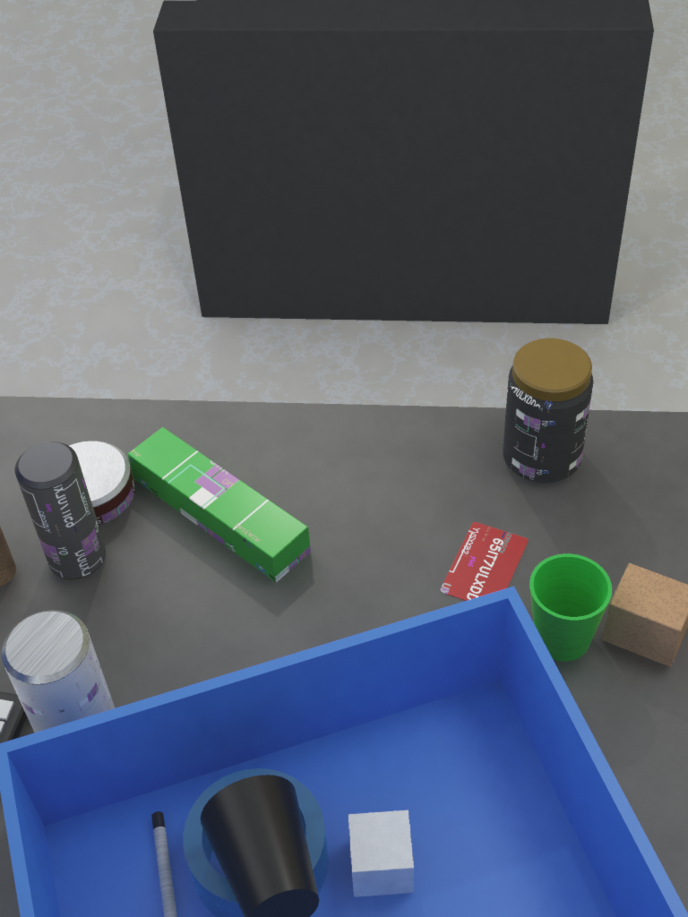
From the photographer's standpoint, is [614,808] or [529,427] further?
[529,427]

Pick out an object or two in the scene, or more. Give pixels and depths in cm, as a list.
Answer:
- box (648, 614): 100.5 cm

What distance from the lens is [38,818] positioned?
0.938 meters

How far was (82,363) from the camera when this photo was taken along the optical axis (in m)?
2.609

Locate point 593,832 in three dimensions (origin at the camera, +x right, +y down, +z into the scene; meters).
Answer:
(0.180, 0.270, 0.892)

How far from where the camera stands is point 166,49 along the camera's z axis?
220.8 cm

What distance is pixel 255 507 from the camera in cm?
112.0

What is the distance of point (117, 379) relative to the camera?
8.437 ft

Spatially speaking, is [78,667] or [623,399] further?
[623,399]

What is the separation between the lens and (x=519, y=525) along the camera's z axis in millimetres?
1141

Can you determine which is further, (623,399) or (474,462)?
(623,399)

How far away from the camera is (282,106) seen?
227.7cm

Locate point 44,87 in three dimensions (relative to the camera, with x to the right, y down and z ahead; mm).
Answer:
(-808, -1001, 3338)

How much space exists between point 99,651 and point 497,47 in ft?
4.860

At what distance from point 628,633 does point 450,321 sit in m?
1.674

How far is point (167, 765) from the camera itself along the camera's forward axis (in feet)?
3.133

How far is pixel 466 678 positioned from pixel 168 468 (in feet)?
1.135

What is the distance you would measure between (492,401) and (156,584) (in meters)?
1.463
